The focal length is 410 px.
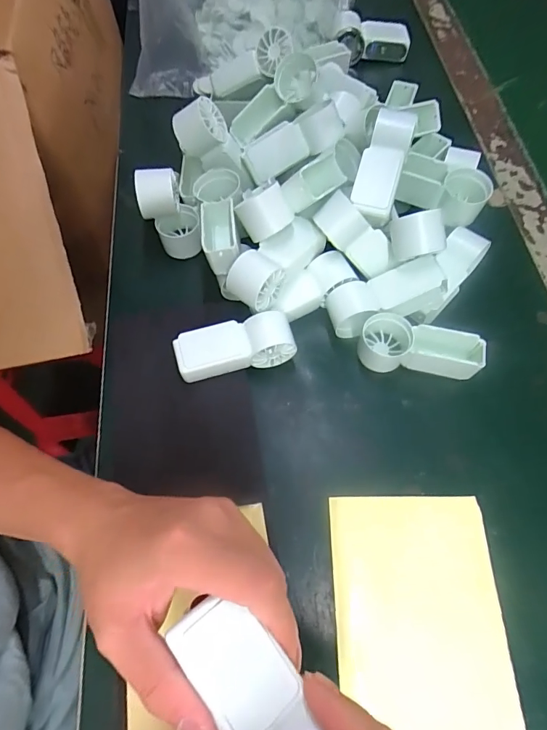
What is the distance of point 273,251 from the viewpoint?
0.336 m

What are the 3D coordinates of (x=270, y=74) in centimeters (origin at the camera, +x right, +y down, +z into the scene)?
(-0.3, -28.2, 40.2)

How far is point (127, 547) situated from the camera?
0.197 m

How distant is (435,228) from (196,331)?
0.201 meters

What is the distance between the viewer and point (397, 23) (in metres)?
0.498

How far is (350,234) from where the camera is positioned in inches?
13.47

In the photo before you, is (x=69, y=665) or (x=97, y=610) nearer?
(x=97, y=610)

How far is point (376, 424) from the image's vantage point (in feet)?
1.083

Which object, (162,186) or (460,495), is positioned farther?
(162,186)

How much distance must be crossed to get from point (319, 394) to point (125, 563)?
0.631 feet

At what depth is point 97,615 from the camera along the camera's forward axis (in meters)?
0.193

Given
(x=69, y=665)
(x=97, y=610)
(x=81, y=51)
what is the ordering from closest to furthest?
1. (x=97, y=610)
2. (x=69, y=665)
3. (x=81, y=51)

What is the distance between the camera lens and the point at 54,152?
36.8 centimetres

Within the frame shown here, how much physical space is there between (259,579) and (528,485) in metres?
0.240

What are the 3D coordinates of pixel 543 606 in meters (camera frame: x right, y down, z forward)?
(0.182, 0.163, 0.280)

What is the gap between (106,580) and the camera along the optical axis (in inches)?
7.78

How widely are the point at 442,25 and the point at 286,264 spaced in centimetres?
51.0

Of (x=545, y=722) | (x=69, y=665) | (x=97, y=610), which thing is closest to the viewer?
(x=97, y=610)

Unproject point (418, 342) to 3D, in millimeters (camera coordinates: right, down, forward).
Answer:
(118, -19, 337)

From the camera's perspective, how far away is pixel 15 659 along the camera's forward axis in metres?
0.279

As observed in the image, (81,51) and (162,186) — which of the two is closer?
(162,186)

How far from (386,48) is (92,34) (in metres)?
0.346

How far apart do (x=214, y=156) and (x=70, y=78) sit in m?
0.136
